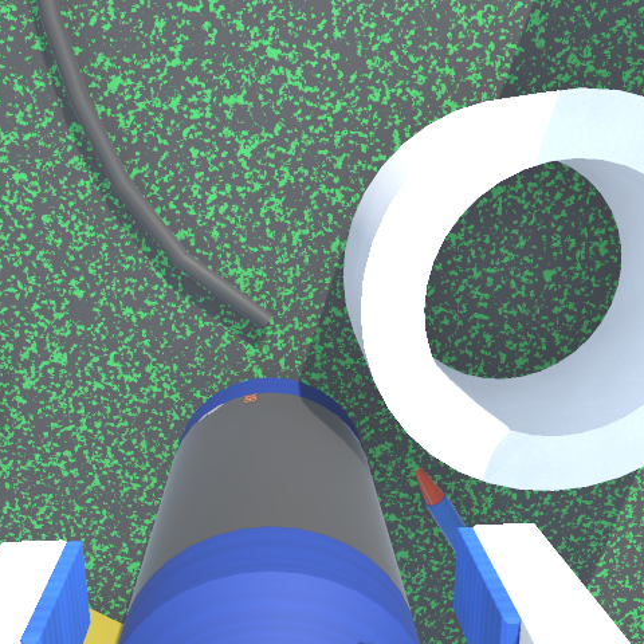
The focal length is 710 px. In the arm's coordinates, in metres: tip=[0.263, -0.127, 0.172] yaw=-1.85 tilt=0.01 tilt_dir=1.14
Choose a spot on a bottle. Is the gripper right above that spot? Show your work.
Bottle: at (270, 530)
Going straight down, the gripper lands at: (272, 324)
Offset right in the image ≈ -0.001 m
Offset up in the image ≈ -0.019 m
Image right, in the arm's axes = (cos(yaw), sin(yaw)) = (cos(-1.85), sin(-1.85)) = (-0.276, -0.961)
Image up, in the arm's axes = (-sin(yaw), cos(yaw)) = (0.961, -0.276)
Move = offset right × image right + offset up × image up = -0.001 × (-0.276, -0.961) + (-0.019) × (0.961, -0.276) = (-0.018, 0.006) m
Target = tip + move = (0.263, -0.127) + (-0.018, 0.006) = (0.245, -0.121) m
Length of the move = √((-0.018)² + 0.006²) = 0.019 m
Lined up (within 0.02 m)? 0.019 < 0.02, so yes
